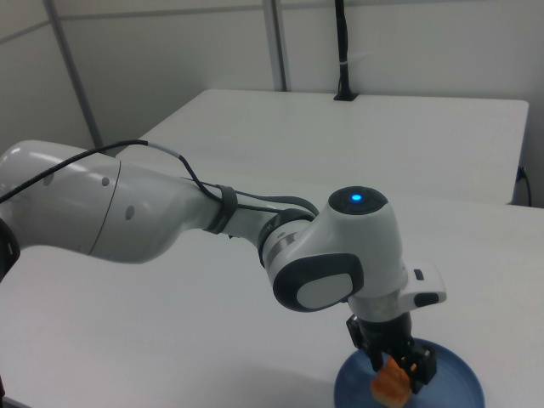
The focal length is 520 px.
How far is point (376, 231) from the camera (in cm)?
60.9
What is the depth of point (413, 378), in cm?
75.5
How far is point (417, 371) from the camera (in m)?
0.76
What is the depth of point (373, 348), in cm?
78.0
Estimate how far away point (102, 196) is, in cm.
51.6
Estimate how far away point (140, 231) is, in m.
0.53
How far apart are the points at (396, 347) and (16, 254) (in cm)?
51.6
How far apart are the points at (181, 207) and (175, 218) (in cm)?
1.7
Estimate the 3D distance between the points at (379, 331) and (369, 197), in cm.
20.4
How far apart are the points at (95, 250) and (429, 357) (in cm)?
47.3
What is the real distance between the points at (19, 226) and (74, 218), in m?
0.05
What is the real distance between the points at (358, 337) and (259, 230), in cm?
25.4
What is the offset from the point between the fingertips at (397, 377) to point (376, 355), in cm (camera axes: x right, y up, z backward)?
-3.0, 3.2, -1.0
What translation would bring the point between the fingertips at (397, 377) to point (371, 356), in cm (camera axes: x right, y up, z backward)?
-4.0, 3.3, -0.2
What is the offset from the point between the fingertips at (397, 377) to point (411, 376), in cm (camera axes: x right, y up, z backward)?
0.7, 2.3, 6.0
